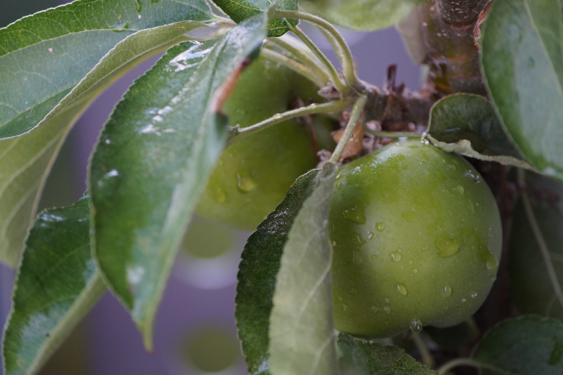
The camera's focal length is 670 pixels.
The wet green apple at (410, 240) appears at a camera distance of 20.3 centimeters.
The real-world distance between the green leaf at (161, 164) and the point at (470, 60) is approximately 14.0 centimeters.
Seen from the camera, the apple stem at (285, 117) lies at a depth of 21.5 centimeters.
The camera depth at the green leaf at (161, 164) is 15.8 centimeters.
In this image, the depth of the point at (320, 272) is roughly 17.8 centimeters.
Measured from the camera, the point at (470, 60) is 24.8 centimeters away.
The estimated depth of the point at (448, 291) from the camera is 20.9 centimeters.
